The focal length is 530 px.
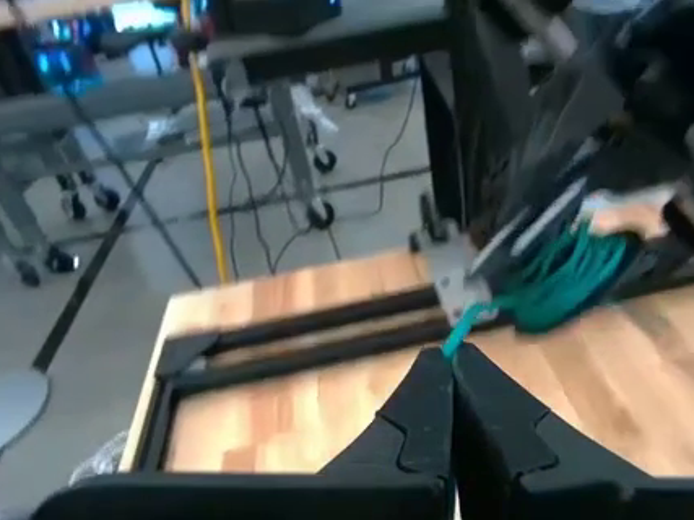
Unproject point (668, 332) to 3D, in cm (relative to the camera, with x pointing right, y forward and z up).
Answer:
(31.1, 47.4, -7.0)

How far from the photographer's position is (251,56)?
0.75 m

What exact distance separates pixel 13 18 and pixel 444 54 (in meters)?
1.50

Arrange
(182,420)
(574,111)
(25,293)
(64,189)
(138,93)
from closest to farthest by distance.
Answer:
(574,111), (182,420), (138,93), (25,293), (64,189)

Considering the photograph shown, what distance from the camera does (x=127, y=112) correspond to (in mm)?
1935

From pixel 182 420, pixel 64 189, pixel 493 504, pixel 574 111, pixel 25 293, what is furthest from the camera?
pixel 64 189

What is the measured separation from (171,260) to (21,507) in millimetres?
1091

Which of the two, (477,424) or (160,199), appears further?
(160,199)

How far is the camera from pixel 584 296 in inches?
8.05

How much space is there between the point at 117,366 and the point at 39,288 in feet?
2.51

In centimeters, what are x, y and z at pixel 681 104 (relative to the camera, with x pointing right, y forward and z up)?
(14.6, 21.7, 6.8)

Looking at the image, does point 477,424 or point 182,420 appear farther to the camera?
point 182,420

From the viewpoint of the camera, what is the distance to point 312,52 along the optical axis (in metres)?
0.75

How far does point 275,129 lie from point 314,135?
550mm

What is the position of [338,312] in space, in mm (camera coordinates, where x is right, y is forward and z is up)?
(-7, 570, -57)

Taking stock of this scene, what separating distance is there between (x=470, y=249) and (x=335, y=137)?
2.56m

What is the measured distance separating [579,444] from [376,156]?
2759 mm

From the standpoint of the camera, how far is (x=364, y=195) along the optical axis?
2.42m

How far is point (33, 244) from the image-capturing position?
2313mm

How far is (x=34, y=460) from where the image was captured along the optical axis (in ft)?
4.98

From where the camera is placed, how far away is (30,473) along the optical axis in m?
1.48

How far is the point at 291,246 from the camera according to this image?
2.19 metres

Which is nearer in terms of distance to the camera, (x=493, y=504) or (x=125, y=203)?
(x=493, y=504)
